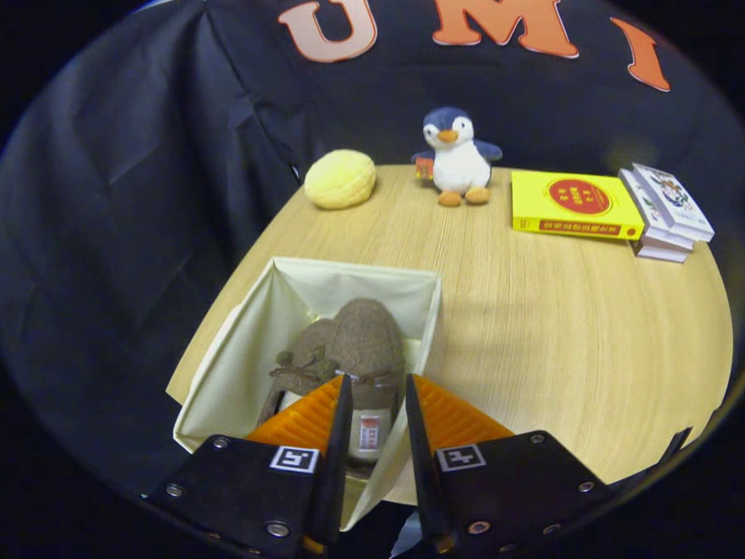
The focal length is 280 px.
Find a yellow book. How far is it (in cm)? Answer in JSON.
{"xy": [574, 204], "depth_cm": 41.9}
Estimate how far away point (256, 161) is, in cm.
94.2
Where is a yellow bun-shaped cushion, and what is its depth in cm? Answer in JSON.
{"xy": [340, 179], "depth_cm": 56.4}
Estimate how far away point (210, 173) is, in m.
0.820
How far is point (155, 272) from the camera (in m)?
0.647
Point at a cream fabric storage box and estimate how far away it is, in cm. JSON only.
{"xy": [232, 366], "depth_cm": 24.8}
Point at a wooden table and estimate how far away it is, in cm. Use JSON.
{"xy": [553, 332], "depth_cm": 32.7}
